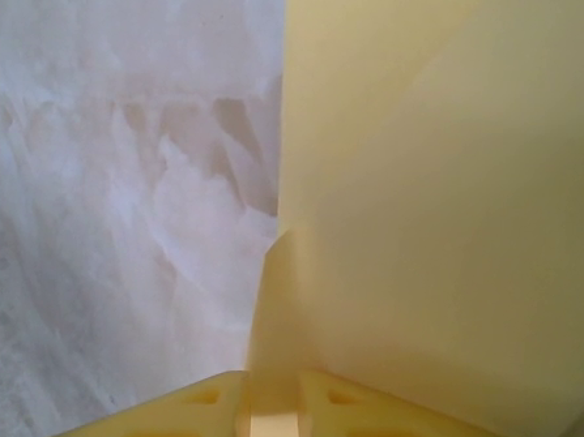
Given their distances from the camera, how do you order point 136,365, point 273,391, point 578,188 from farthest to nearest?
point 136,365
point 273,391
point 578,188

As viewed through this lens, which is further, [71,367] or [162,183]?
[71,367]

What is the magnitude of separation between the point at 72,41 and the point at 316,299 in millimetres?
98

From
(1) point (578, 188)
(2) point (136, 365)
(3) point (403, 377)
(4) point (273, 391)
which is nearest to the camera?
(1) point (578, 188)

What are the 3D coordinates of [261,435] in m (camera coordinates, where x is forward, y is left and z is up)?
(0.107, 0.006, -0.045)

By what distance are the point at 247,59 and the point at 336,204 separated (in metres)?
0.030

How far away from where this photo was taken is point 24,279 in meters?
0.210

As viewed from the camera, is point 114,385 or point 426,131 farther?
point 114,385

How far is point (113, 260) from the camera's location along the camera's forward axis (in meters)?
0.144

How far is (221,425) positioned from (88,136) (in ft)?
0.316

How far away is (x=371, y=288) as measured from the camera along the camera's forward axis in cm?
7.8

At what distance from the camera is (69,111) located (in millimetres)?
143

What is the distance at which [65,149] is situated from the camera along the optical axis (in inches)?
5.92

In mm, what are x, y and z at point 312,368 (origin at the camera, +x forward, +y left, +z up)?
(91, -4, -26)

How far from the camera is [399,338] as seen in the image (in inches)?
3.02

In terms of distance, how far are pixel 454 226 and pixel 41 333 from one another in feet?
0.643

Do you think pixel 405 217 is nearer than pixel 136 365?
Yes

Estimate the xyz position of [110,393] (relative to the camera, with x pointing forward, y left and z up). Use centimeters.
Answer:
(16.8, 6.0, -5.7)

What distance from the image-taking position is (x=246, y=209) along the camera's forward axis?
0.319 feet

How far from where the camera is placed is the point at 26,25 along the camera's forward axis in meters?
0.151

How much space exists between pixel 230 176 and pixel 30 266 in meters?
0.139

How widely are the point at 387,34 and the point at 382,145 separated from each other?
15 mm

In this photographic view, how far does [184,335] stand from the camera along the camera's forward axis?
0.124m
